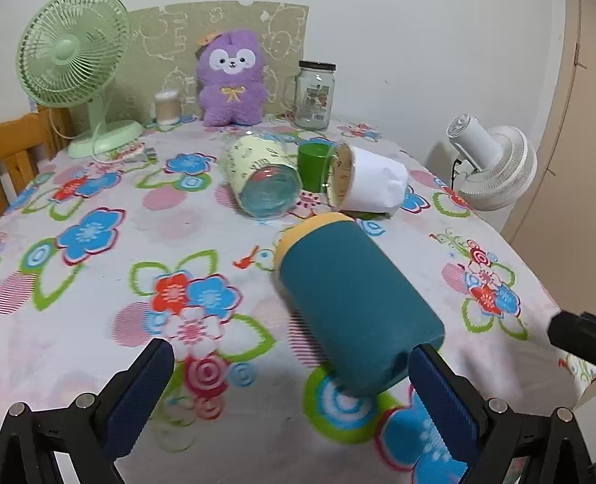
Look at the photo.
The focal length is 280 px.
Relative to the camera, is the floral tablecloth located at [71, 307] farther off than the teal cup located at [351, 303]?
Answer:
yep
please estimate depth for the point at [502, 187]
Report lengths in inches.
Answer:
The point at [502, 187] sits about 23.1 inches away.
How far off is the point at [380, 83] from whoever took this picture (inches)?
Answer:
The depth is 25.2 inches.
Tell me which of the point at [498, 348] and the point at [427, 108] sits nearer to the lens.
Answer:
The point at [498, 348], by the look of it.
